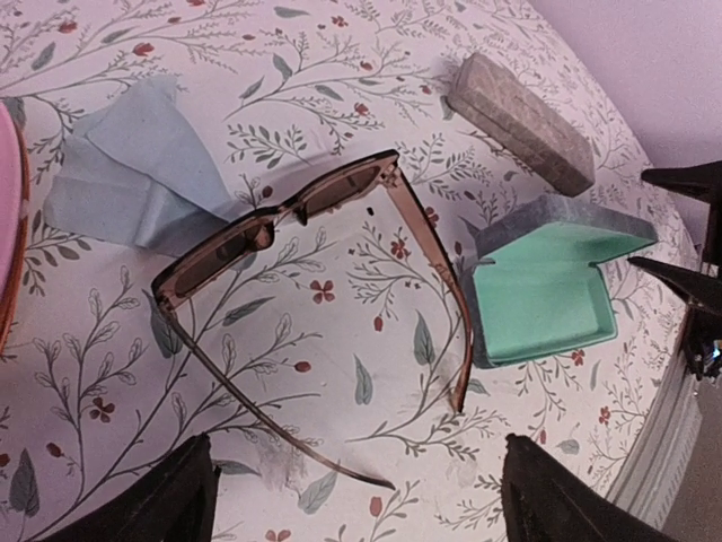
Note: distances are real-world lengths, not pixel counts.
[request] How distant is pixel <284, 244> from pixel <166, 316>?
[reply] 78 millimetres
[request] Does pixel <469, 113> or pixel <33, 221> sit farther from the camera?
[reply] pixel <469, 113>
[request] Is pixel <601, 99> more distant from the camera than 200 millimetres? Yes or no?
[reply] yes
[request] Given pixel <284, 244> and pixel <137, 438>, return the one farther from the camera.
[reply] pixel <284, 244>
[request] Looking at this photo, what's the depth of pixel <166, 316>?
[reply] 149 millimetres
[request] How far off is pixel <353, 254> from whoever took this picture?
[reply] 220 millimetres
